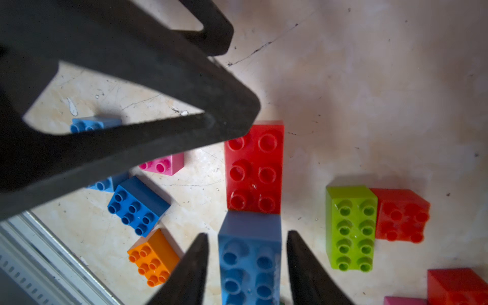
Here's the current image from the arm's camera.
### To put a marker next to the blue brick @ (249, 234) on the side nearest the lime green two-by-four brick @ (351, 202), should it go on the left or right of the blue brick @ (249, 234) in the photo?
Right.

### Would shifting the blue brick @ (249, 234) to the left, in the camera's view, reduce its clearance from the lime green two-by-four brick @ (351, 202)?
No.

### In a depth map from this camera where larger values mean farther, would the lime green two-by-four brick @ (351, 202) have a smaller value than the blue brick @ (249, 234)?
No.

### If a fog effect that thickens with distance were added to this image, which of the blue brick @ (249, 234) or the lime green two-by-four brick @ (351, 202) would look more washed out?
The lime green two-by-four brick.

